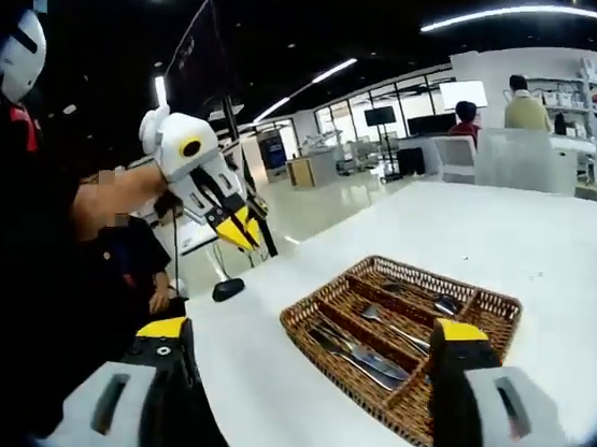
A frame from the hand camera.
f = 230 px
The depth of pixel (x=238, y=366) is 343 millimeters.
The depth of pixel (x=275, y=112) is 5760 millimeters.
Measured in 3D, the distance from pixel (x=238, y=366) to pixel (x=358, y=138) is 6114 millimeters.
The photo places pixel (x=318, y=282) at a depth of 543 millimeters.
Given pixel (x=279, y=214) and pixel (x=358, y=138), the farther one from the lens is pixel (x=358, y=138).
